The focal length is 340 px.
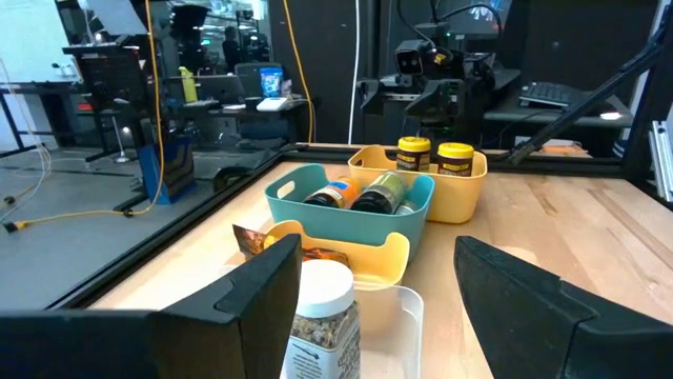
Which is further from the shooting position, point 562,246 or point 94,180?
point 94,180

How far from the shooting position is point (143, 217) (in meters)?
2.51

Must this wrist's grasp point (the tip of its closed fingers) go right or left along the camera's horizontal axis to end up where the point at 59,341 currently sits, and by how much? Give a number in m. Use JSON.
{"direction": "left", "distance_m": 0.041}

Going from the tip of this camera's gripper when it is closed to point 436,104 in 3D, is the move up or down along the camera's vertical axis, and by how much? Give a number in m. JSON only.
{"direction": "up", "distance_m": 0.154}

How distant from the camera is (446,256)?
1.425ft

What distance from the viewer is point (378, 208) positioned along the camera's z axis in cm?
39.5

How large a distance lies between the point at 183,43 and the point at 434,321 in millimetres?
3791

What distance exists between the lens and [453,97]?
51.3 centimetres

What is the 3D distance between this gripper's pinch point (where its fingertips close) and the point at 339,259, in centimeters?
27.9

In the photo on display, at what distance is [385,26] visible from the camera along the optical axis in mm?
1149

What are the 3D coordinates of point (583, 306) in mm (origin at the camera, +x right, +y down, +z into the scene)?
(44, 21, 62)

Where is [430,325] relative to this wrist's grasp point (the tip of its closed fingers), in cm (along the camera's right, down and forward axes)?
(7.7, 10.8, 21.5)

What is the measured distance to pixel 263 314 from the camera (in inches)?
2.86

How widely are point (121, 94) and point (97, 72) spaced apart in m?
0.21

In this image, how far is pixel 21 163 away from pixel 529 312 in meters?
5.08

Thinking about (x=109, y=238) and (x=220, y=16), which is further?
(x=220, y=16)

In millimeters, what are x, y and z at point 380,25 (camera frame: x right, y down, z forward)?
(136, -559, 1134)

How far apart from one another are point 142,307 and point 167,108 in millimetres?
2285

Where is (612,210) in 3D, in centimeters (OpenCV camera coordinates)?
(43.5, 2.7, 53.7)

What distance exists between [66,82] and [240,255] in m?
4.05

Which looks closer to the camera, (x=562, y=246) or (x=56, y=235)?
(x=562, y=246)

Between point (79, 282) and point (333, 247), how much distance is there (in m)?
0.29

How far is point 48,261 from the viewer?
199.5 centimetres

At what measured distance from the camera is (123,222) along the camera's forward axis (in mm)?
2440

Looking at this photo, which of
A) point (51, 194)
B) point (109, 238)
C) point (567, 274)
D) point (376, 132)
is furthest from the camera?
point (51, 194)

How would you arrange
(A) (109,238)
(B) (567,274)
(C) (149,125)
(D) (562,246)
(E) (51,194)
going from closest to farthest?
1. (B) (567,274)
2. (D) (562,246)
3. (A) (109,238)
4. (C) (149,125)
5. (E) (51,194)

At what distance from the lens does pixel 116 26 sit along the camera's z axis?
229.0 cm
